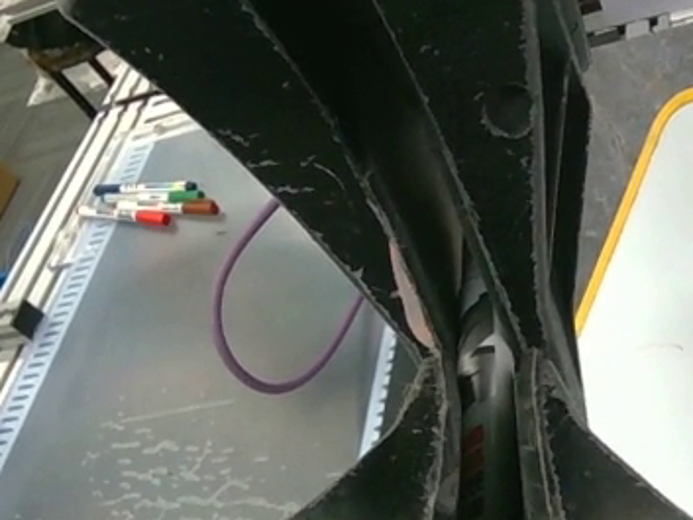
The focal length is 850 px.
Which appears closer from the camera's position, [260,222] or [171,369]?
[171,369]

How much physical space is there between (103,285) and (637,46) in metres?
0.534

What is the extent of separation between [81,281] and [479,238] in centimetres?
77.7

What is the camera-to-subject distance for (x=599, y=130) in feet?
2.139

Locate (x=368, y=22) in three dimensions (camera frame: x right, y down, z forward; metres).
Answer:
(0.004, -0.037, 0.134)

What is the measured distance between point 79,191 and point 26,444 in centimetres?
32.8

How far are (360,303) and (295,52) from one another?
53.8cm

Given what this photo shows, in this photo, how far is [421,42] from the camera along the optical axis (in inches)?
4.57

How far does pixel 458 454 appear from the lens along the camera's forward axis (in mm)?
95

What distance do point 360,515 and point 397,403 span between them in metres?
0.506

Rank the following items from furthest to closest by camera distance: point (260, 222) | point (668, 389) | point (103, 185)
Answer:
point (103, 185) → point (260, 222) → point (668, 389)

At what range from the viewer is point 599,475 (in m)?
0.085

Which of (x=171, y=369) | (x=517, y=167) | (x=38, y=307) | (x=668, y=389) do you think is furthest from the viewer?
(x=38, y=307)

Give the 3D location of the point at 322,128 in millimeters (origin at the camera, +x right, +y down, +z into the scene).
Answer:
(-3, -19, 128)

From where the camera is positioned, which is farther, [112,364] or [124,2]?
[112,364]

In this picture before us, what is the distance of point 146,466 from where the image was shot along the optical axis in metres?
0.663

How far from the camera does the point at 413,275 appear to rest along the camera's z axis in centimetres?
14.7

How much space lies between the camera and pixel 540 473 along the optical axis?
8.8 cm

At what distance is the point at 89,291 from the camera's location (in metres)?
0.853

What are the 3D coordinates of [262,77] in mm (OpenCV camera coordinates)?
(-11, -25, 121)

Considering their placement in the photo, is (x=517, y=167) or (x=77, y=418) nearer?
(x=517, y=167)

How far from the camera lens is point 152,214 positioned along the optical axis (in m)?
0.863

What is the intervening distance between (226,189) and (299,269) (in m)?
0.170
